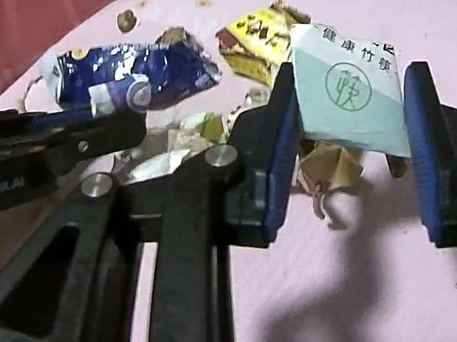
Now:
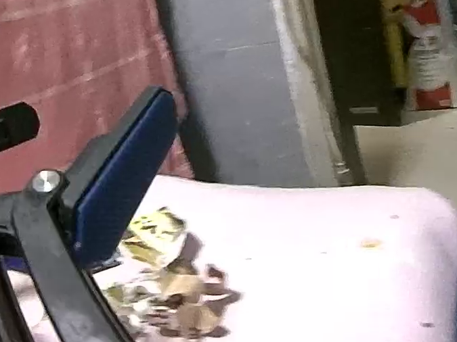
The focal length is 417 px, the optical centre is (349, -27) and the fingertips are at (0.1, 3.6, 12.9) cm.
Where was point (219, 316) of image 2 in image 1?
[358, 164]
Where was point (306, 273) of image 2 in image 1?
out of view
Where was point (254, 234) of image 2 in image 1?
[403, 34]
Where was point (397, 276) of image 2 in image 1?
out of view
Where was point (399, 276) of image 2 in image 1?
out of view
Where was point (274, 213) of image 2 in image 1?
[424, 7]
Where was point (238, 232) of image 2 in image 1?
[378, 31]
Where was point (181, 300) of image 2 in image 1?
[311, 145]
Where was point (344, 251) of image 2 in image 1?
out of view
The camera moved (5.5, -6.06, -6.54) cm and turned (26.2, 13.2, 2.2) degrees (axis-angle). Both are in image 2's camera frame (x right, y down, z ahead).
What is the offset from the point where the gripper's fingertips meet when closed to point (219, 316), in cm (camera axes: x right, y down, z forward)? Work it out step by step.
Same point in image 1: (358, 164)
Lens distortion: too large to triangulate
Estimated depth ~ 17.9 cm
Right of the camera ~ -7.9 cm
Down from the camera ~ 21.0 cm
From the fingertips = (right, down, depth) - fingertips = (-7.9, 21.0, 17.9) - (0.1, 3.6, 12.9) = (-8.0, 17.4, 5.0) cm
Is that point where the fingertips would close? no
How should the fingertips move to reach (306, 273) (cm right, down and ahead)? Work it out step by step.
Same point in image 1: out of view, so can't triangulate
Estimated depth ~ 21.7 cm
Right of the camera ~ -2.8 cm
Down from the camera ~ 19.5 cm
From the fingertips = (right, down, depth) - fingertips = (-2.8, 19.5, 21.7) - (0.1, 3.6, 12.9) = (-2.9, 15.9, 8.8) cm
Is that point where the fingertips would close? no
